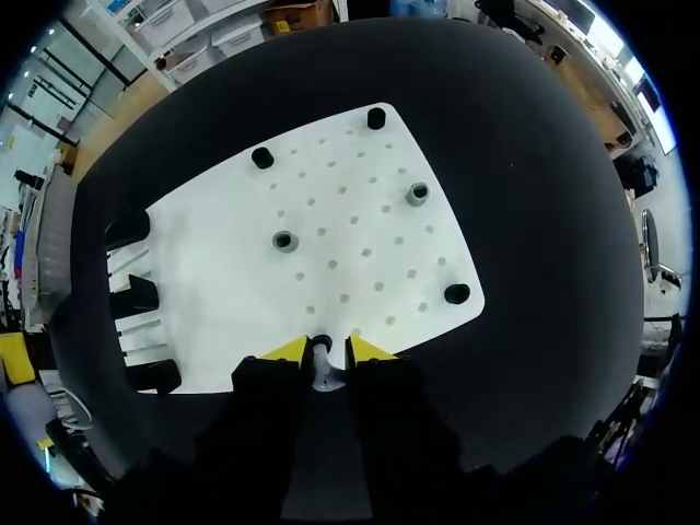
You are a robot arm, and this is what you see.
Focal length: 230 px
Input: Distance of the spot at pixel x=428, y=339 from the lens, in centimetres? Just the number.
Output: 11.8
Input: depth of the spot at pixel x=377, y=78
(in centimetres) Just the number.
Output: 15.2
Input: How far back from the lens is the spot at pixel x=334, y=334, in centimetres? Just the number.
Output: 12.3
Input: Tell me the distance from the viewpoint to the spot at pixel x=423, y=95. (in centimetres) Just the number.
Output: 14.6
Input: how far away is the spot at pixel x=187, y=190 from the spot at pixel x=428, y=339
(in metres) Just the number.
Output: 0.195
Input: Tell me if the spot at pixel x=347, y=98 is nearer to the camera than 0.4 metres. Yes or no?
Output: Yes.
